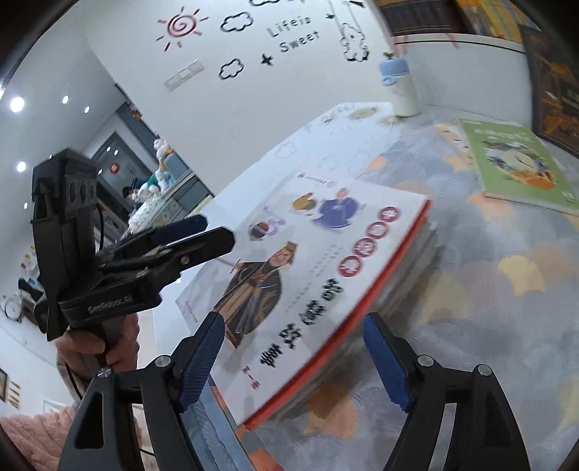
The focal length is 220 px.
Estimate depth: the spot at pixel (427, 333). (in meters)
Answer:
It's roughly 0.145 meters from the lens.
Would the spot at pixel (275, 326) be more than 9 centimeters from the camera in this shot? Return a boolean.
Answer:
true
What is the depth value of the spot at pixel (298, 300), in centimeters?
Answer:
16.1 centimeters.
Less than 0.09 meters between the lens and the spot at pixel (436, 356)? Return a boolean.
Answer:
false
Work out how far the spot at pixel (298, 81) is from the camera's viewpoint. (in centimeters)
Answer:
Close to 122.7 centimeters.
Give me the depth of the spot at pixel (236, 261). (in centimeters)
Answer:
Depth: 22.0 centimeters.
